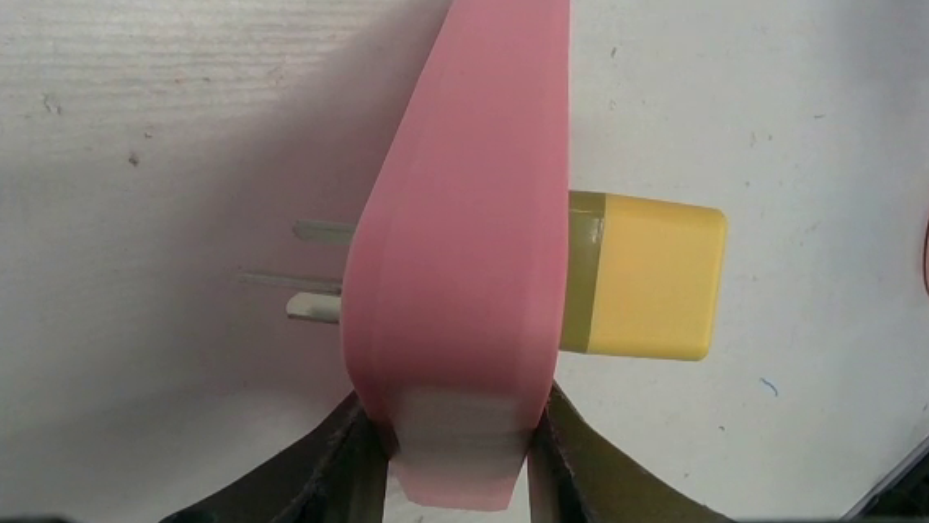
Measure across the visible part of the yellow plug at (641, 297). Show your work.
Physical size ≈ 4.0 cm
Edge pixels: (636, 357), (650, 199)
Size in the image = √((650 − 636)² + (357 − 199)²) = 159 px
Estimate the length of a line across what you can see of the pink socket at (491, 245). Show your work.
Physical size ≈ 3.1 cm
Edge pixels: (355, 232), (568, 253)
Size in the image = √((568 − 355)² + (253 − 232)²) = 214 px
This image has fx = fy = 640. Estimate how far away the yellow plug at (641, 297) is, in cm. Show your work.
Depth = focal length × physical size ÷ size in the image = 640 × 4.0 ÷ 159 = 16.1 cm
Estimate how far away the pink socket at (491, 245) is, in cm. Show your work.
Depth = focal length × physical size ÷ size in the image = 640 × 3.1 ÷ 214 = 9.3 cm
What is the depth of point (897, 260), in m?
0.421
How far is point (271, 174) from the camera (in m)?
0.163
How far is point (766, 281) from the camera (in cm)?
32.1
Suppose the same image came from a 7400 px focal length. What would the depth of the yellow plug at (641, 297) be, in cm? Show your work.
Depth = focal length × physical size ÷ size in the image = 7400 × 4.0 ÷ 159 = 186.2 cm
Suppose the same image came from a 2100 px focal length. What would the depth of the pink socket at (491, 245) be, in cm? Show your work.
Depth = focal length × physical size ÷ size in the image = 2100 × 3.1 ÷ 214 = 30.4 cm
